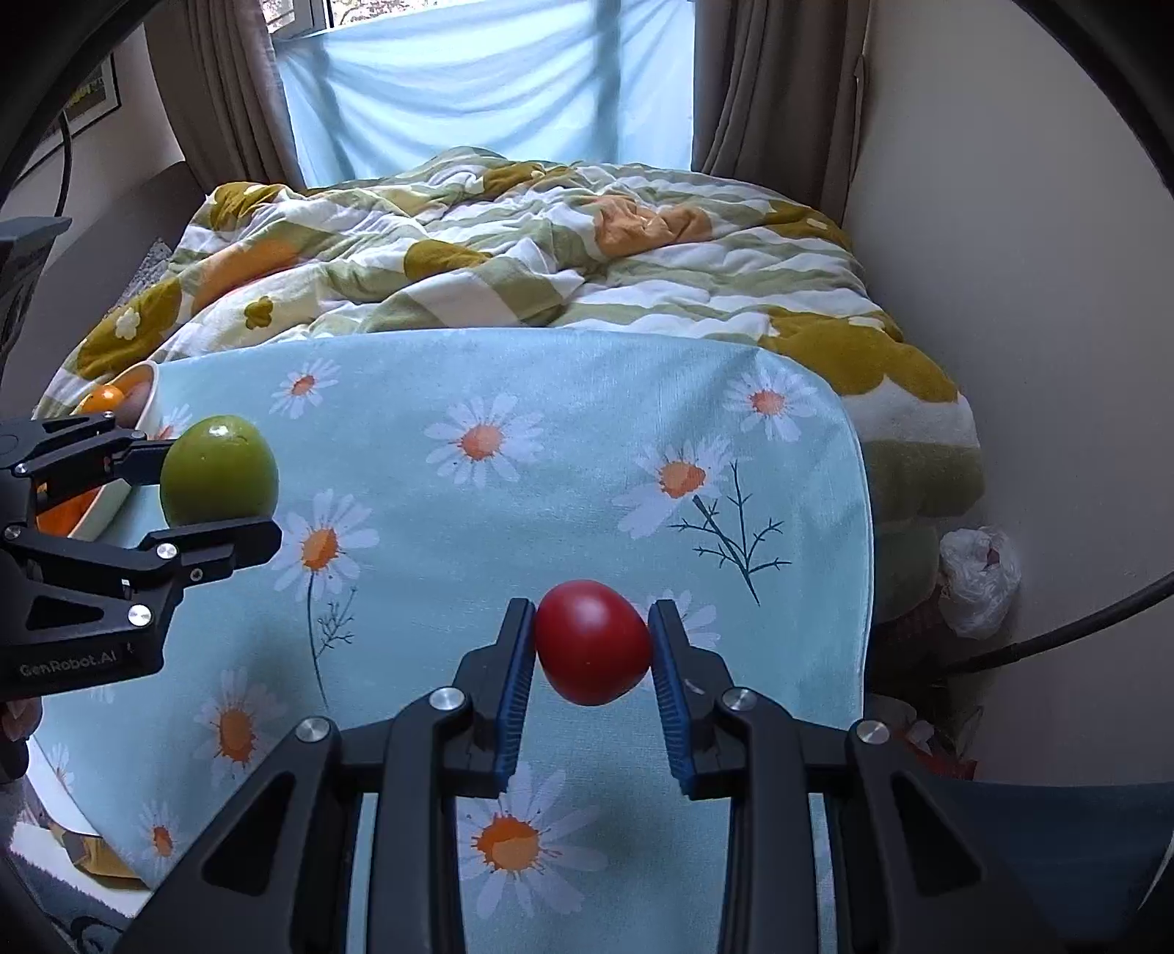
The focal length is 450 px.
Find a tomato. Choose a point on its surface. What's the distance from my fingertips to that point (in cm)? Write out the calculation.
Where the fingertips would meet: at (591, 625), depth ≈ 12.9 cm
Tomato: at (593, 643), depth ≈ 10.5 cm
Forward = object depth - fingertip depth = 10.5 - 12.9 = -2.4 cm
Right of the fingertips ≈ 0.0 cm
Down from the fingertips ≈ -0.2 cm
Total distance = sqrt(forward^2 + right^2 + down^2) = sqrt((-2.4)^2 + 0.0^2 + (-0.2)^2) = 2.4 cm
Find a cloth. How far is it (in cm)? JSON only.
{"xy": [458, 472], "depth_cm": 21.1}
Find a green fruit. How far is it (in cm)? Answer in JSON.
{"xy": [221, 468], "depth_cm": 11.4}
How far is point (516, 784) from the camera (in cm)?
13.9
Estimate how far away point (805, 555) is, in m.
0.180
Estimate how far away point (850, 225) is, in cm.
87.0
